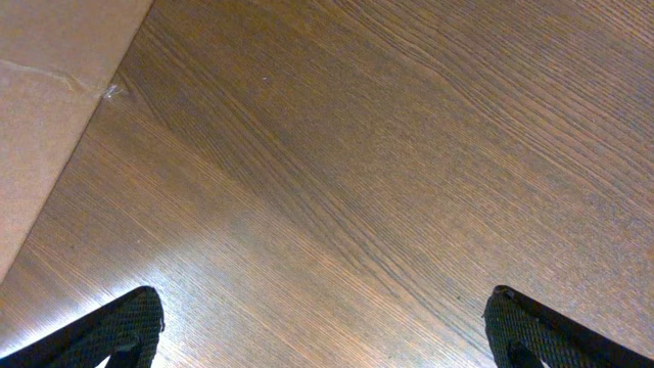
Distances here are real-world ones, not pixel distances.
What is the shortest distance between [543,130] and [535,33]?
76 mm

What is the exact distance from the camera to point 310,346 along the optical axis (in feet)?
1.016

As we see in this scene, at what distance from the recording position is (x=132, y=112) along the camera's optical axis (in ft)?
1.052

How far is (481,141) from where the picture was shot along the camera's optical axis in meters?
0.270

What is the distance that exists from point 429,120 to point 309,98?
0.104m

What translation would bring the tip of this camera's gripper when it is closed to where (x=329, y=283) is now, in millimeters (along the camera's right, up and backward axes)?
(2, -56, -206)

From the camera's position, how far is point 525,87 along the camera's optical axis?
26.1cm

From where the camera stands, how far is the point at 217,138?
30.8cm

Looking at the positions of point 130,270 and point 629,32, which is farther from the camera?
point 130,270

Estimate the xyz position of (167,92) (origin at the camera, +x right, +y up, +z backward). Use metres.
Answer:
(-0.153, 0.088, -0.313)

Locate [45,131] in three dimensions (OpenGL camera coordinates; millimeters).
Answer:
(-293, 55, -339)

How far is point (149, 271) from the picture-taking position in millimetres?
332

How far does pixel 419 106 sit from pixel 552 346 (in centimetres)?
23.1

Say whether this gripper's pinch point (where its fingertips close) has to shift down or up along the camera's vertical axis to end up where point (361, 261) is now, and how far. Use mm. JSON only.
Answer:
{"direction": "down", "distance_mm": 34}

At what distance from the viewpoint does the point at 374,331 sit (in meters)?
0.298

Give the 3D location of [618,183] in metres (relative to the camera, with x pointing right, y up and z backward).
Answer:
(0.226, 0.001, -0.256)

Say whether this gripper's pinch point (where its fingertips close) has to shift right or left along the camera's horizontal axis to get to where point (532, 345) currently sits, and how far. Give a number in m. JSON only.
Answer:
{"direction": "right", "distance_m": 0.047}

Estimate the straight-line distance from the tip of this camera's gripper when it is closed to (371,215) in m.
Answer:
0.199

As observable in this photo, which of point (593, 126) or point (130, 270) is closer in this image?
point (593, 126)

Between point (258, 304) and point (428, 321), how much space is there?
15.7 cm

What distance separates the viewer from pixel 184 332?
0.332m

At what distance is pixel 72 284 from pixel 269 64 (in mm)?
312

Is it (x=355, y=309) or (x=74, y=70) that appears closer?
(x=355, y=309)

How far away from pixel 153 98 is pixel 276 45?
0.426 ft

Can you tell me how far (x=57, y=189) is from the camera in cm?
34.3
